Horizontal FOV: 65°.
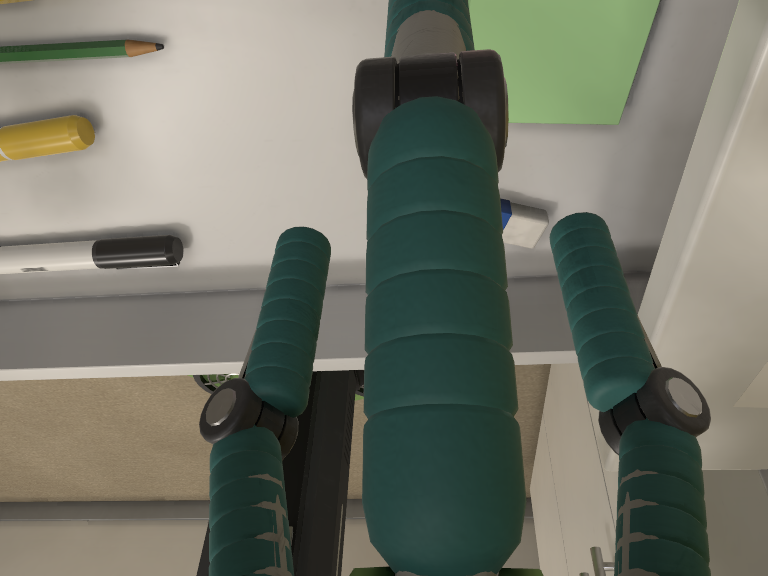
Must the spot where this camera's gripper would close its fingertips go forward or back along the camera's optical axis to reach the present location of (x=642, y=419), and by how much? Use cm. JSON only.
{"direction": "back", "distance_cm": 1.9}

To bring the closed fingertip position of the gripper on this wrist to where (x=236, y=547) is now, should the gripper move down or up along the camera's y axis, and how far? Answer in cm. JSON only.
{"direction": "down", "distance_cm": 6.1}

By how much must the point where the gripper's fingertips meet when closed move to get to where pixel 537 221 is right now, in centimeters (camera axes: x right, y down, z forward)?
(7.2, -1.7, 19.8)

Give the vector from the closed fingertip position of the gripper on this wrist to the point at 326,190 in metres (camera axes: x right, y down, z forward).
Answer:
(-0.043, -0.035, 0.202)

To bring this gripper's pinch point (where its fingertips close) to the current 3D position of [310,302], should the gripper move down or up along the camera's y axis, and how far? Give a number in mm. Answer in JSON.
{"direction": "down", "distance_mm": 22}

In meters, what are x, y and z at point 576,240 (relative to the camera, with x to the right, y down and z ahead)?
(0.044, -0.011, 0.138)

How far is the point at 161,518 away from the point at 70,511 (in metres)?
0.313

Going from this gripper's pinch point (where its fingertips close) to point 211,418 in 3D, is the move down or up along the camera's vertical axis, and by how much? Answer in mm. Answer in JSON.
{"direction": "down", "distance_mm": 45}

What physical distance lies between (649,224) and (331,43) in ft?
0.664

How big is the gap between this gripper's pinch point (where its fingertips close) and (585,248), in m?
0.035

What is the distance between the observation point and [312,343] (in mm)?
132

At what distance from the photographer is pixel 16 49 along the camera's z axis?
0.891 ft

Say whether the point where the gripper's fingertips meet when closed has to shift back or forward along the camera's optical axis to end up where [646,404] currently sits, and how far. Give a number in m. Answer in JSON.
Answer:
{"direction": "back", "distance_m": 0.020}

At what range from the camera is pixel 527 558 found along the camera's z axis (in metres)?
1.703

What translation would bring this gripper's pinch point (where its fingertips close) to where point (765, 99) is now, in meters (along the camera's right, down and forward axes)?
(0.092, -0.032, 0.033)

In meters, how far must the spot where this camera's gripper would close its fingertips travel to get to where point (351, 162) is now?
0.195

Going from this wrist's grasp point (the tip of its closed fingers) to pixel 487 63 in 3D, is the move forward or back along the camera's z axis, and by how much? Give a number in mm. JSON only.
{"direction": "back", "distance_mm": 68}

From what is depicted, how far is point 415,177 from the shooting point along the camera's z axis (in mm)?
57

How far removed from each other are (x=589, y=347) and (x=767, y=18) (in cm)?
10.0

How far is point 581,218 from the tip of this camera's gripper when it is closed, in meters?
0.037
